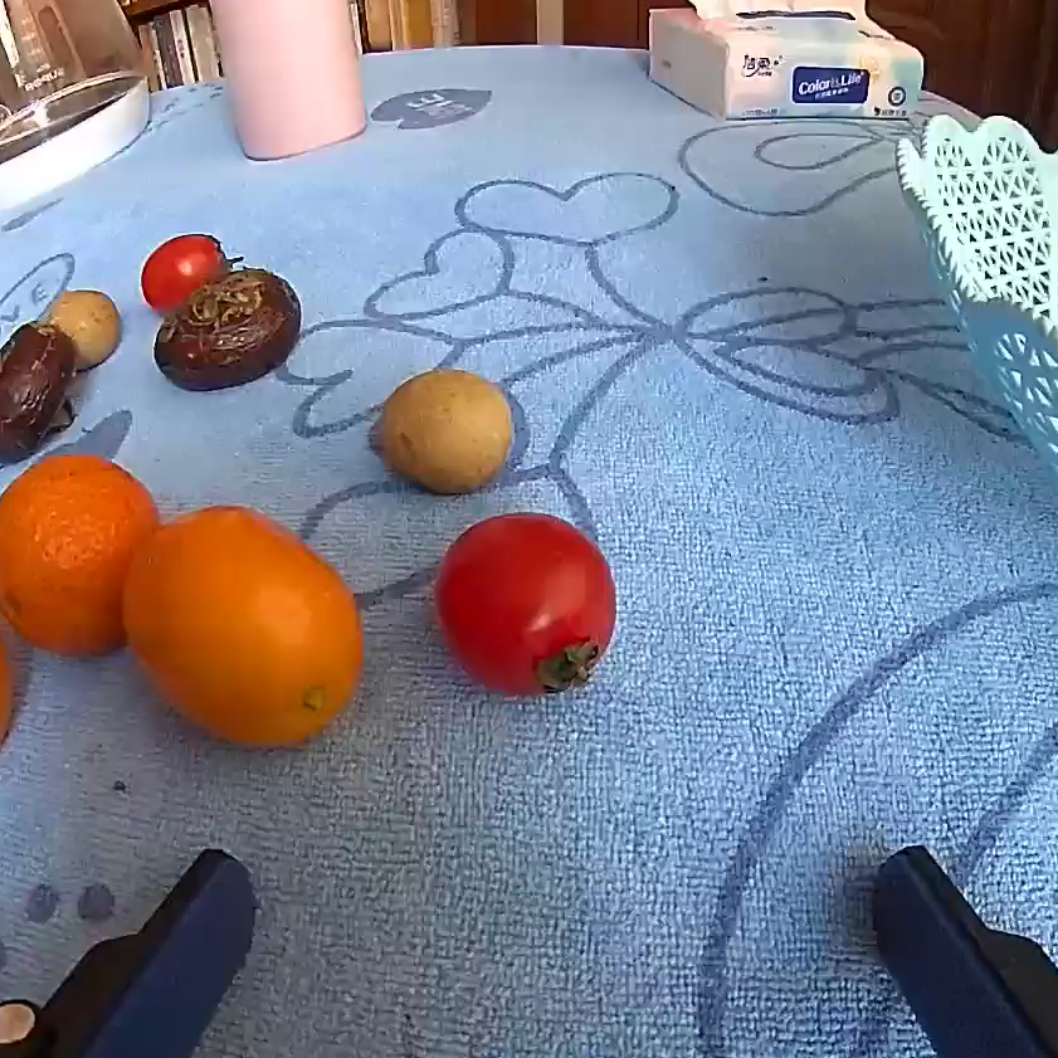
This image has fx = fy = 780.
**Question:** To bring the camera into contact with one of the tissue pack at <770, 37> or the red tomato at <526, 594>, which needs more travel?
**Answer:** the tissue pack

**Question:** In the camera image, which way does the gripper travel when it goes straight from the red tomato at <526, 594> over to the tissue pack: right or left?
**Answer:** right

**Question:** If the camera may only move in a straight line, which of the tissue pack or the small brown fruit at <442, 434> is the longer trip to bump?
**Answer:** the tissue pack

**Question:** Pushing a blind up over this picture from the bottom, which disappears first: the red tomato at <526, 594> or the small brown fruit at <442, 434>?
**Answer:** the red tomato

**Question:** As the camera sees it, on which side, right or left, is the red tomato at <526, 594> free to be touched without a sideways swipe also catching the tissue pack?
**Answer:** left

